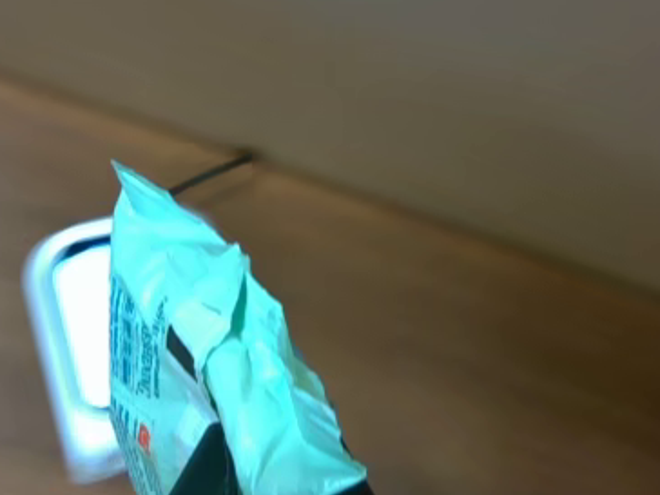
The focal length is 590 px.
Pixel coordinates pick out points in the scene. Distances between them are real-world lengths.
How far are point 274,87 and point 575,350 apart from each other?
310 mm

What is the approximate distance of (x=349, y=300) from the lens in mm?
419

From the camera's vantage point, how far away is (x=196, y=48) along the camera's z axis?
34.4 cm

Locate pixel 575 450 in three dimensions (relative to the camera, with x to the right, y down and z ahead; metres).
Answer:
(0.176, 0.146, 0.442)

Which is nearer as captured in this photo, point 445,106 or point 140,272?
point 140,272

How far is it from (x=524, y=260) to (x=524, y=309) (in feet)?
0.142

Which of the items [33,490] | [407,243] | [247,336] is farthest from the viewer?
[407,243]

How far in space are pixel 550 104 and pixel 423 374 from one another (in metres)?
0.195

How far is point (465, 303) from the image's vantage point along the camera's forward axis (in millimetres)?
456

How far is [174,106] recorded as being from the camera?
1.296 feet

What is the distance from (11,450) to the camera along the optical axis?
30.3 centimetres

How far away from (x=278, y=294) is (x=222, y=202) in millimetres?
77

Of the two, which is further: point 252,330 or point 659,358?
point 659,358

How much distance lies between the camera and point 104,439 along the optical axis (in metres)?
0.271

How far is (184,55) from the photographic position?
34.9 centimetres

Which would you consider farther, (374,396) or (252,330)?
(374,396)

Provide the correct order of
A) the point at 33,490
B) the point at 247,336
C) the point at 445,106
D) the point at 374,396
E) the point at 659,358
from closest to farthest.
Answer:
the point at 247,336 < the point at 33,490 < the point at 445,106 < the point at 374,396 < the point at 659,358

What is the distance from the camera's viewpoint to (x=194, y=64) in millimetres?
357

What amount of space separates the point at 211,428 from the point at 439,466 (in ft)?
1.124

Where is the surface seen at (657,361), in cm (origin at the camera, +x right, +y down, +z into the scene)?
(26.6, 9.3, 50.7)

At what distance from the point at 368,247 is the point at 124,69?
212 mm

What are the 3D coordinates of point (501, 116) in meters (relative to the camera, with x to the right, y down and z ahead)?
(0.103, -0.080, 0.367)

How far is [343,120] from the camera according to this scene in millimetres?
388
